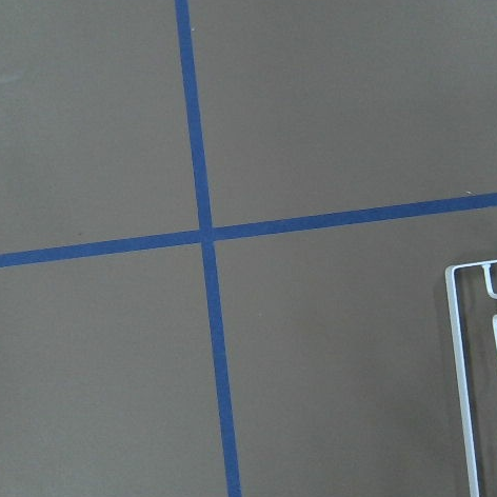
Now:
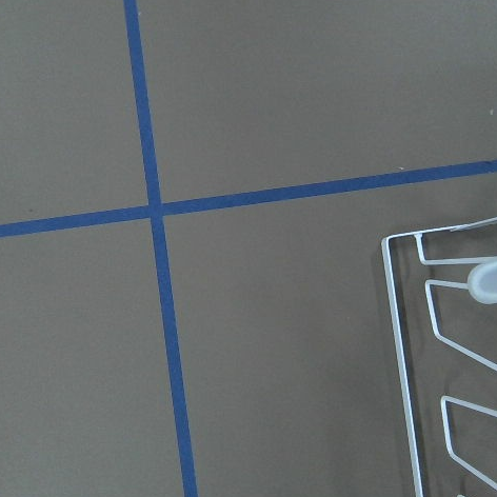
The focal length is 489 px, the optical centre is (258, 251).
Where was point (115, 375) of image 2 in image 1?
[164, 404]
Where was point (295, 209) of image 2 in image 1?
[352, 235]
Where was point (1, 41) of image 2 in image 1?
[50, 58]
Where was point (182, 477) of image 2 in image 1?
out of view
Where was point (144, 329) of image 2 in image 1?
[194, 357]
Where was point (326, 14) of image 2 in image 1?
[389, 26]
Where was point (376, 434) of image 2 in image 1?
[435, 474]
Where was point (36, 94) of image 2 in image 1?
[85, 113]
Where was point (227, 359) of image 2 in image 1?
[280, 391]
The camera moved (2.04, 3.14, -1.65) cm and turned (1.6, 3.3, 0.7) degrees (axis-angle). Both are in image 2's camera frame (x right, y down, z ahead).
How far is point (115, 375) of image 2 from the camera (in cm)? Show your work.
Match in image 1: (164, 404)
Lens distortion: small
Without the rotation = (164, 404) rotated by (-1.6, -3.3, -0.7) degrees = (135, 423)
Disparity in y = 423 − 375 = 48 px
Pixels from centre = 423 − 251 = 172 px
Depth = (focal length × move down − pixels from centre × move ahead) / disparity = (489 × 3.14 − 172 × (-1.65)) / 48 = (1535.46 − (-283.8)) / 48 = 1819.26 / 48 = 37.9 cm
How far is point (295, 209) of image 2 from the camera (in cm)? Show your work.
Match in image 1: (352, 235)
Lens distortion: small
Without the rotation = (352, 235) rotated by (-1.6, -3.3, -0.7) degrees = (323, 248)
Disparity in y = 248 − 209 = 39 px
Pixels from centre = 248 − 251 = -3 px
Depth = (focal length × move down − pixels from centre × move ahead) / disparity = (489 × 3.14 − (-3) × (-1.65)) / 39 = (1535.46 − 4.95) / 39 = 1530.51 / 39 = 39.2 cm
